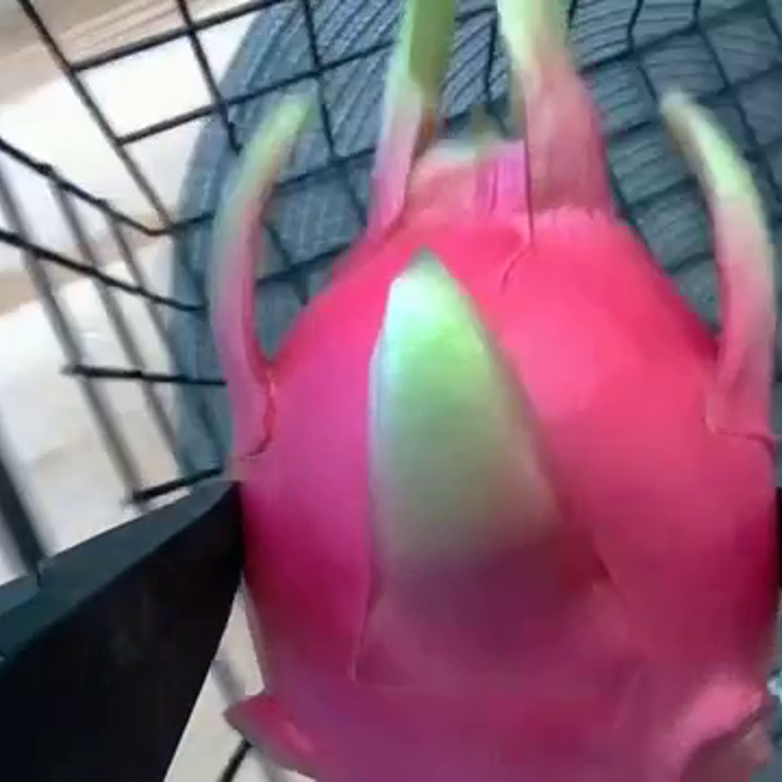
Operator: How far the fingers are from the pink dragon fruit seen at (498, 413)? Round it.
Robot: Distance from the claw tips to the pink dragon fruit seen at (498, 413) is estimated at 4 centimetres.
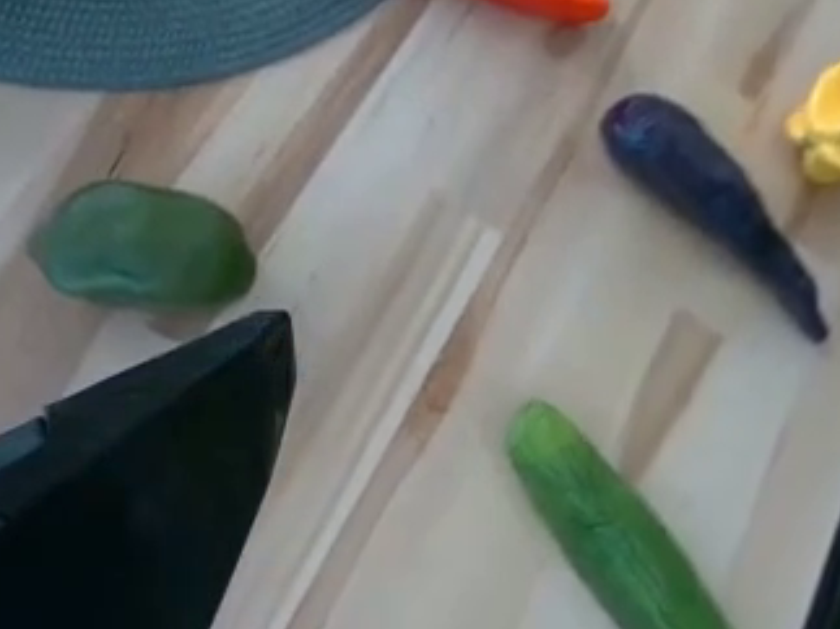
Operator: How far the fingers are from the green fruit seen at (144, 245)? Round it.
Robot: Distance from the claw tips to the green fruit seen at (144, 245) is estimated at 25 centimetres.
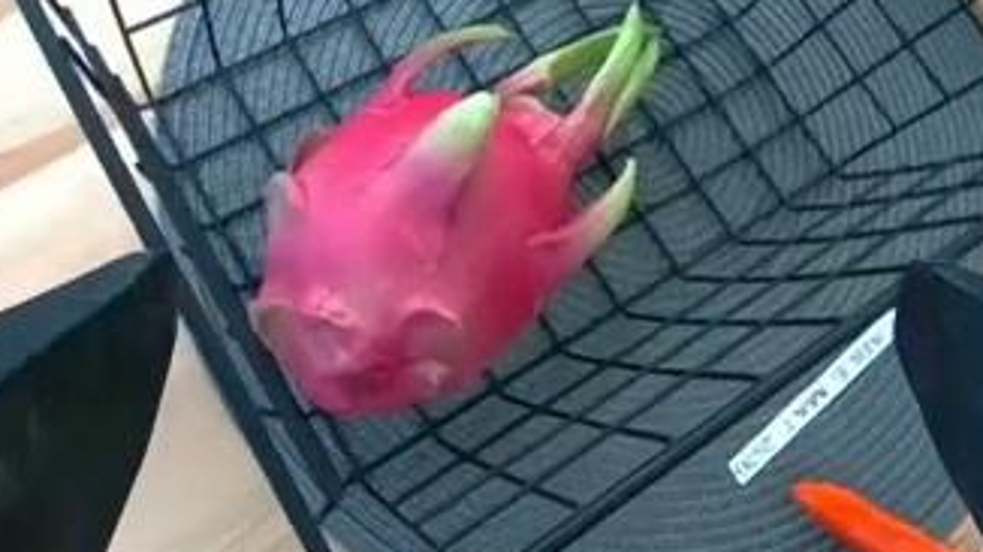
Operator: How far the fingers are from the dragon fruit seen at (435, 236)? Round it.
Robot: Distance from the claw tips to the dragon fruit seen at (435, 236) is estimated at 17 centimetres.
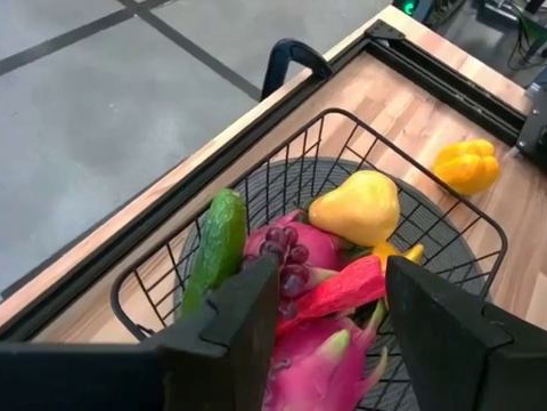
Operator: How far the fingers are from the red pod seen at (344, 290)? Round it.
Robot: Distance from the claw tips to the red pod seen at (344, 290) is estimated at 20 centimetres.
